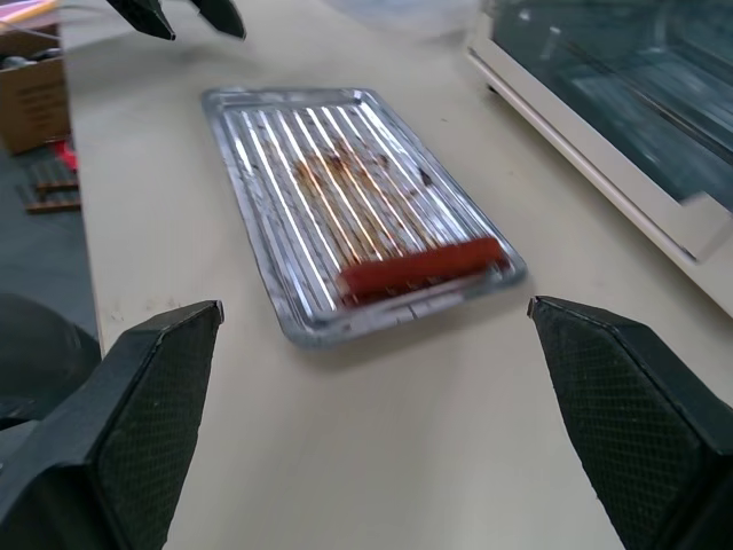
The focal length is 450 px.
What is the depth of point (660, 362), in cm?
6.8
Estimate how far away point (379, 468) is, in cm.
19.5
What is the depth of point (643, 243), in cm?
31.2
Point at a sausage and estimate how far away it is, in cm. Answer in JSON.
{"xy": [368, 281], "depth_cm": 22.5}
